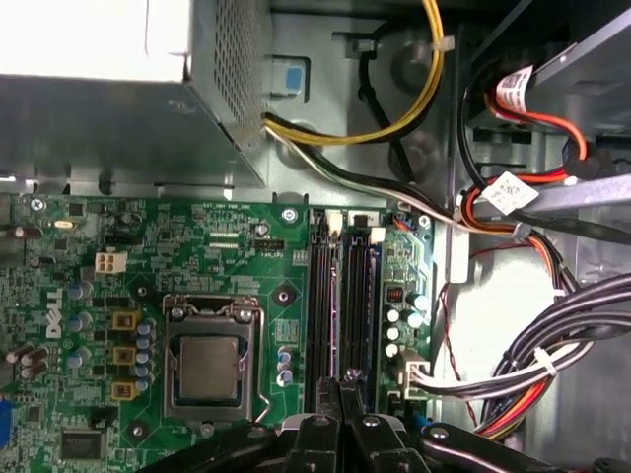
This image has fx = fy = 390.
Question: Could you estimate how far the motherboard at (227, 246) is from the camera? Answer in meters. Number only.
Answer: 0.208

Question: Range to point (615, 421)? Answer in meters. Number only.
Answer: 0.236

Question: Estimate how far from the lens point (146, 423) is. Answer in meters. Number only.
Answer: 0.207

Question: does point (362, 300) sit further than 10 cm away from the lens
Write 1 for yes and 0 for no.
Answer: 1

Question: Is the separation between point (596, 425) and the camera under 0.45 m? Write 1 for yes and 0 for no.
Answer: 1

